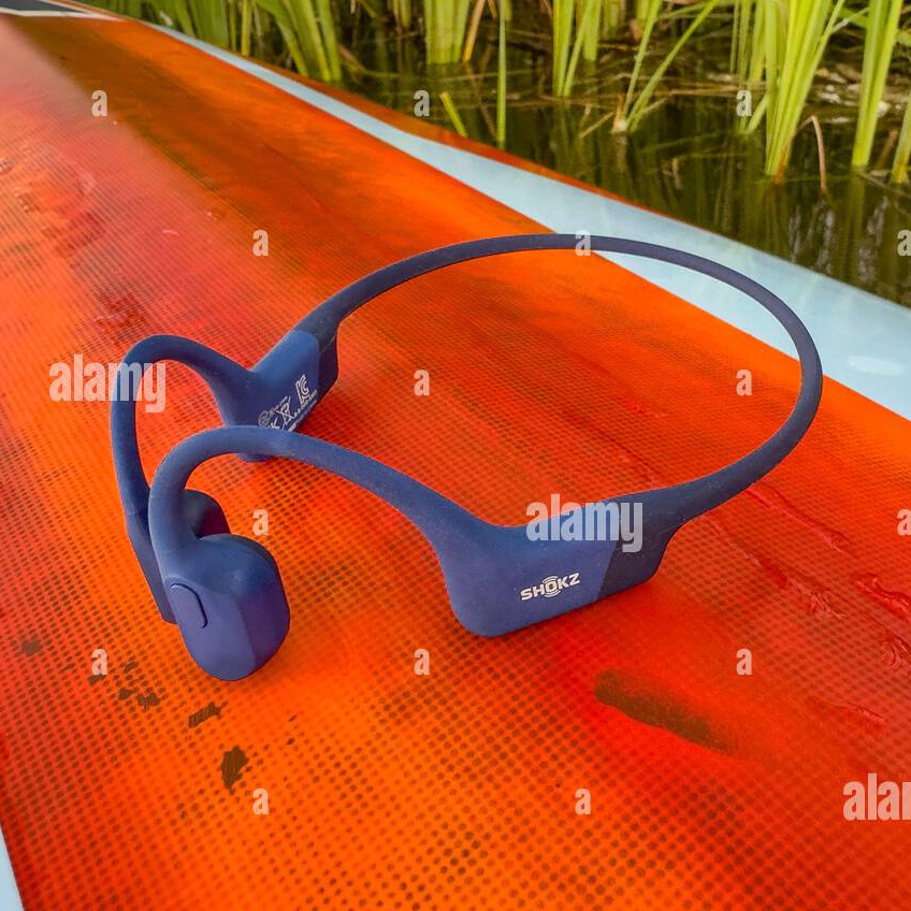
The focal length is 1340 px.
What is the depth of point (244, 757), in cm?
27.9
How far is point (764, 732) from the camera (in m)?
0.284
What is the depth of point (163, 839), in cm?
27.1
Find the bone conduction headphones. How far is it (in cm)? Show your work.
Pixel: (462, 541)
Endpoints: (127, 514), (808, 424)
Size in the image = √((808 - 127)² + (514 - 424)²) = 687 px
Actual size ≈ 14.5 cm
Distance from the camera = focal length × actual size / size in the image = 1340 × 14.5 / 687 = 28.3 cm
